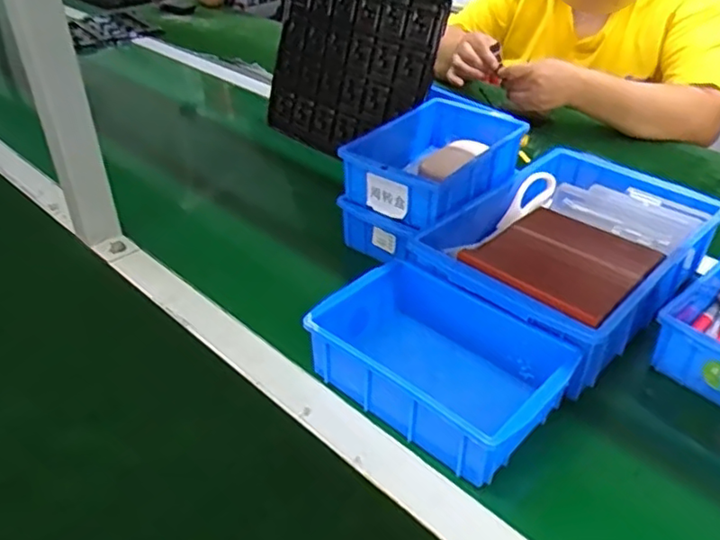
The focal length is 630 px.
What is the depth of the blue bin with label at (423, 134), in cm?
72.3
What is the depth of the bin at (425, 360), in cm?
53.7
